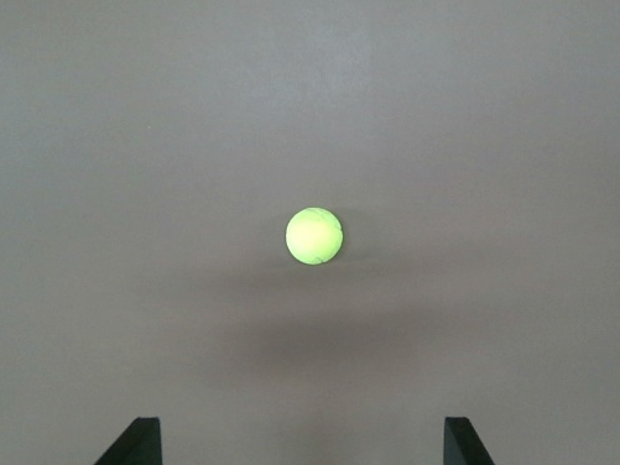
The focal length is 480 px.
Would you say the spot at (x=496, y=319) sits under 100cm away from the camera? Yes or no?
yes
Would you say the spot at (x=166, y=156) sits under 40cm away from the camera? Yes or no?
no
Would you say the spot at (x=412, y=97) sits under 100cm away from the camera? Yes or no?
yes
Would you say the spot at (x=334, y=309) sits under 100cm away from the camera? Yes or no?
yes
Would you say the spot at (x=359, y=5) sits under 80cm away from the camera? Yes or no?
yes
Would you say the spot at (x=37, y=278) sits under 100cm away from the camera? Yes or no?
yes
